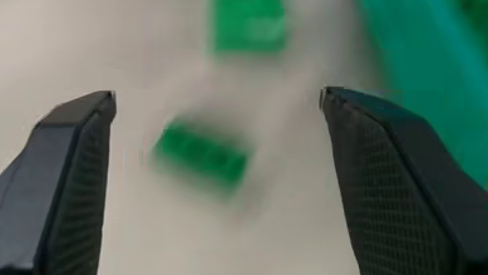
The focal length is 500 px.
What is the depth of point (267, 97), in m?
0.201
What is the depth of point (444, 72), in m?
0.159
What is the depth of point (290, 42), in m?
0.220
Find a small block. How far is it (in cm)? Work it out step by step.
Position in the image: (201, 153)
Edge pixels: (164, 133), (243, 173)
Size in the image = sqrt((243 - 164)^2 + (173 - 133)^2) = 89 px
True size ≈ 3.2 cm
Distance = focal length * true size / size in the image = 500 * 3.2 / 89 = 18.0 cm
